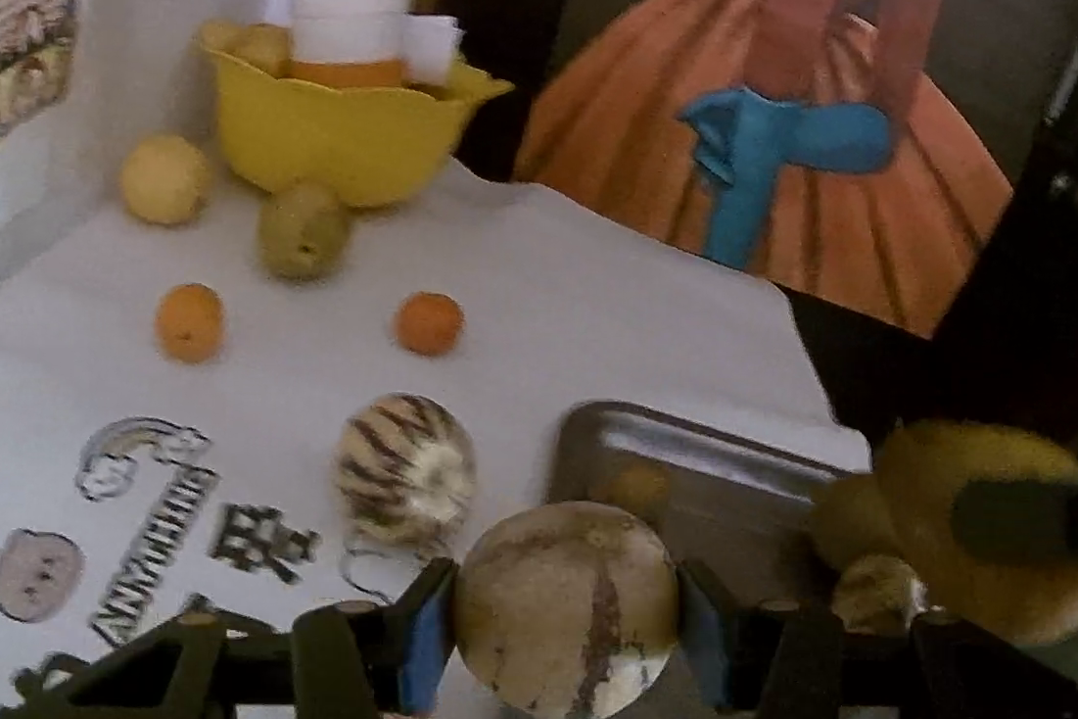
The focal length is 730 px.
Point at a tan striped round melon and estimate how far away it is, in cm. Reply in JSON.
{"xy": [568, 593], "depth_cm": 12.7}
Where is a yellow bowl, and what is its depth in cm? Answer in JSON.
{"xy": [372, 142], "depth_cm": 41.5}
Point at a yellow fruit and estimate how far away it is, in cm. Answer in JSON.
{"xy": [165, 177], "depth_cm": 36.4}
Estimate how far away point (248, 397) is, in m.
0.297
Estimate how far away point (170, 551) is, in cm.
22.0
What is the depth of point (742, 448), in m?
0.360
